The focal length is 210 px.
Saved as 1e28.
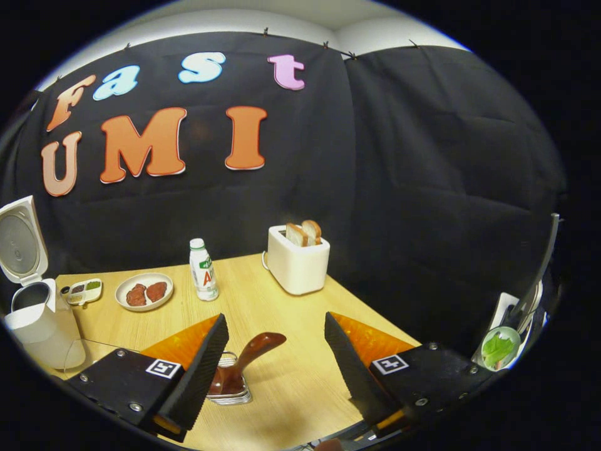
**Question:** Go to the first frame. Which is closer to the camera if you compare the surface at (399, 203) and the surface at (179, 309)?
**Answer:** surface at (179, 309)

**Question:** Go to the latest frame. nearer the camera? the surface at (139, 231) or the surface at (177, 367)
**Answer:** surface at (177, 367)

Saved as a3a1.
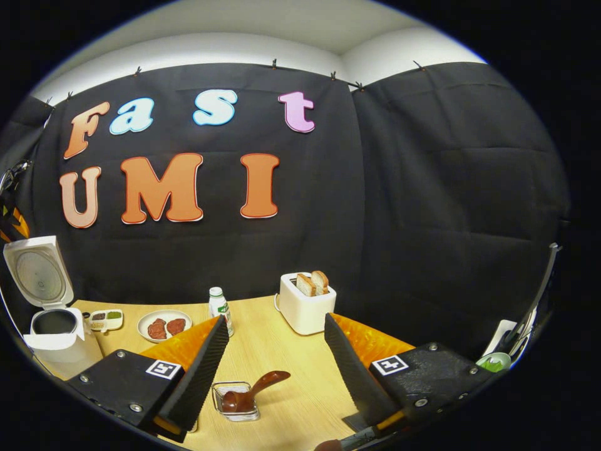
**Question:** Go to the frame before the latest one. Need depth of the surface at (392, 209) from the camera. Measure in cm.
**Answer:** 84.9

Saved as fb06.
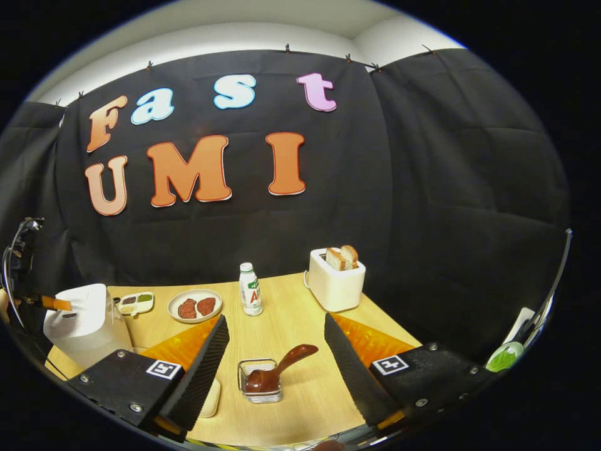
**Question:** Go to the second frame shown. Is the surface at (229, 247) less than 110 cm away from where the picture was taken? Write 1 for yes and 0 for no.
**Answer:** 1

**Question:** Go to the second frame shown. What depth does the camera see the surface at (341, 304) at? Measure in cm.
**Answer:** 106.2

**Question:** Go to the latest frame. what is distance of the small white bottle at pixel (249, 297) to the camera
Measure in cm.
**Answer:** 54.5

